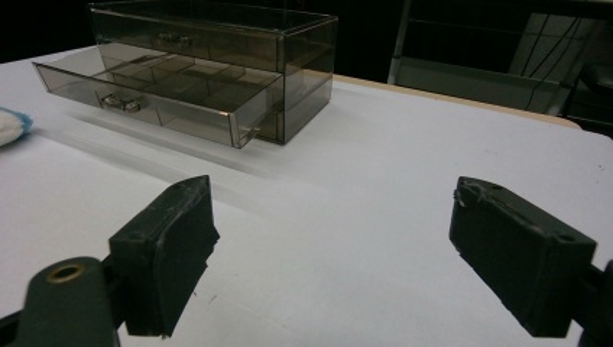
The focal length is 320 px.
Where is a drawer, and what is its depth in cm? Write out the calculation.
Location: (210, 99)
Endpoints: (37, 68), (270, 112)
Apparent span = √((270 - 37)² + (112 - 68)²) = 237 px
Real span ≈ 22.7 cm
Depth = focal length × real span / apparent span = 320 × 22.7 / 237 = 30.6 cm
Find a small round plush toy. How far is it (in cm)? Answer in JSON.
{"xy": [16, 122], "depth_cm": 27.9}
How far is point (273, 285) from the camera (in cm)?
18.0
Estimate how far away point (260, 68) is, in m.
0.277
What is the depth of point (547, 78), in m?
1.591
